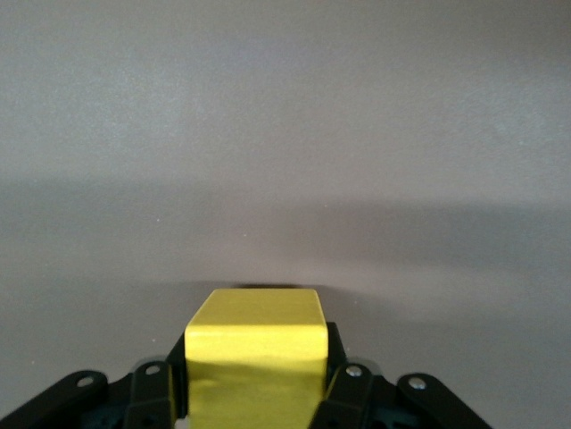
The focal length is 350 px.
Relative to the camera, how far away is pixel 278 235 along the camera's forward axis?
174 millimetres

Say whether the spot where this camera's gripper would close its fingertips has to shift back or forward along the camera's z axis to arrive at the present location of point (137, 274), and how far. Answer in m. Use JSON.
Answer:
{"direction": "forward", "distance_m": 0.019}

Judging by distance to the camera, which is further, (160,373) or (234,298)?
(234,298)

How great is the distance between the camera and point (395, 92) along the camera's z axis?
0.527 ft

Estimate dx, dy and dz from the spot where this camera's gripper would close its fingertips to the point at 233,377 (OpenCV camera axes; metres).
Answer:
(-0.009, -0.002, -0.041)

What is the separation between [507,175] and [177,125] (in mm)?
160

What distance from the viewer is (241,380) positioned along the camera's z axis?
0.404ft

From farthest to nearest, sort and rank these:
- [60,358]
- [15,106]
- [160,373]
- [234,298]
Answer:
[60,358], [15,106], [234,298], [160,373]

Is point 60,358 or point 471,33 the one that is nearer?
point 471,33

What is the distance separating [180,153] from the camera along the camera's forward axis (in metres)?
0.171

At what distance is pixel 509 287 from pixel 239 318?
5.33 inches

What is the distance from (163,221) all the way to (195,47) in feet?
0.283

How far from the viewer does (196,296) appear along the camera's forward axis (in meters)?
0.182

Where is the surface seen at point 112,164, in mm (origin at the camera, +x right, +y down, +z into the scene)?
(-89, -26, 175)

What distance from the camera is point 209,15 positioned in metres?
0.161

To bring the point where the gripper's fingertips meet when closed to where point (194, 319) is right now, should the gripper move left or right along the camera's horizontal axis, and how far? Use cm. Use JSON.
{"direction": "left", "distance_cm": 2.4}

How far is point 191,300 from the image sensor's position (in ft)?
0.600

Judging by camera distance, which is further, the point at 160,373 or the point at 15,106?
the point at 15,106

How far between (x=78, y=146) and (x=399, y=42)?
165 millimetres

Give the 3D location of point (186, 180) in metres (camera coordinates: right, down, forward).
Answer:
(-0.051, -0.018, 0.173)

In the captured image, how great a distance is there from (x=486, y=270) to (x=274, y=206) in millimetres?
110

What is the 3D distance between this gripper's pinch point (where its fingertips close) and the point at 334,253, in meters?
0.054

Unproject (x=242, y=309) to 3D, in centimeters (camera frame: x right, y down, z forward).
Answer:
(-1.8, 3.8, 13.9)

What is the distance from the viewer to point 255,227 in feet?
0.573

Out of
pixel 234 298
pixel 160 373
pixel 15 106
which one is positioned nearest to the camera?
pixel 160 373

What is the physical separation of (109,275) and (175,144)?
0.080m

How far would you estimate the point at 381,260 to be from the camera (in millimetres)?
173
